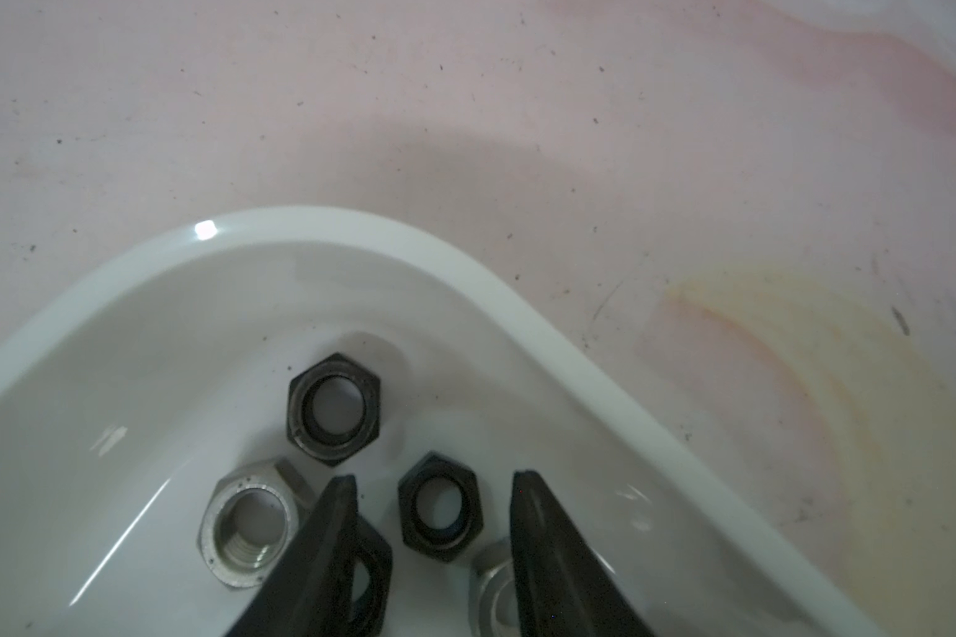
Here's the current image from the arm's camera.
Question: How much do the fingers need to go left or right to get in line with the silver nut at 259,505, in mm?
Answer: Left: 44 millimeters

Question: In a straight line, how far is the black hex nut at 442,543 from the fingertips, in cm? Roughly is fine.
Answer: 2 centimeters

